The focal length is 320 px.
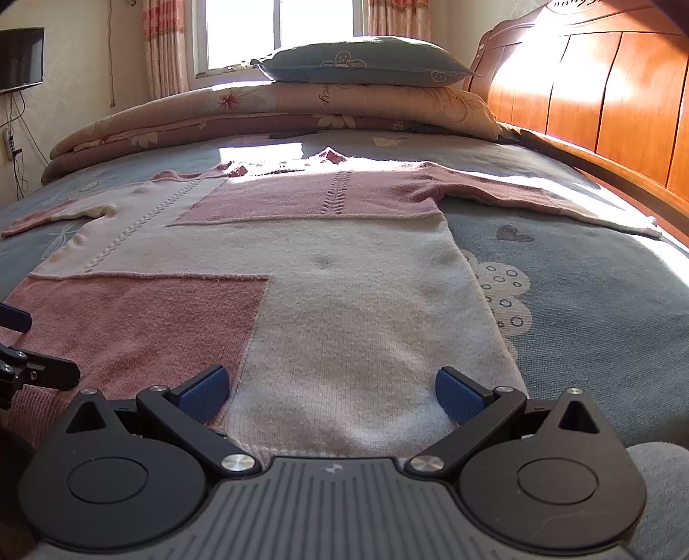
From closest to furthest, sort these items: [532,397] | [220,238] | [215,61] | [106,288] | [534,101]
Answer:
[532,397], [106,288], [220,238], [534,101], [215,61]

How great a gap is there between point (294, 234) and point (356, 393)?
0.558 ft

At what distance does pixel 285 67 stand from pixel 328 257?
0.93 metres

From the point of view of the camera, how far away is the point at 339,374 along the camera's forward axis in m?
0.16

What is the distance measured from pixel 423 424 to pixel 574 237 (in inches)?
11.64

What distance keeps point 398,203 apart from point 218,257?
0.647 feet

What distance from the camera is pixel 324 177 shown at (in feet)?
1.38

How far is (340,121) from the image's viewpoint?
96.5 centimetres

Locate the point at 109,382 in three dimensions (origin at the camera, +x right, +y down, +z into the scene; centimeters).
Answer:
(-12.8, 4.9, 14.6)

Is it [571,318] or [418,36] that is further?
[418,36]

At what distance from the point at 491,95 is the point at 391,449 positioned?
153.8 cm

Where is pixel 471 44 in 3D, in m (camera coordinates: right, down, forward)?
(1.071, -1.954, 1.744)

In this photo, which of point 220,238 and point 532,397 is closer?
point 532,397

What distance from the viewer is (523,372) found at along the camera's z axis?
153mm

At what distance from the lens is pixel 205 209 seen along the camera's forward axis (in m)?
0.34

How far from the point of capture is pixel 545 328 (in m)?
0.18

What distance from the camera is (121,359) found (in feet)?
0.52

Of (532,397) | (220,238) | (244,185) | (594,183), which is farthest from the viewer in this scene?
(594,183)

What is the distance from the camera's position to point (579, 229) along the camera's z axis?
0.962 feet

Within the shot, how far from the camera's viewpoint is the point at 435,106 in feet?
2.87

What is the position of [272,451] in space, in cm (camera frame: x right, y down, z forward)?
(-2.5, 6.4, 12.0)

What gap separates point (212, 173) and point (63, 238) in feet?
0.91

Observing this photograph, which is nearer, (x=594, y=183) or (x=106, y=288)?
(x=106, y=288)
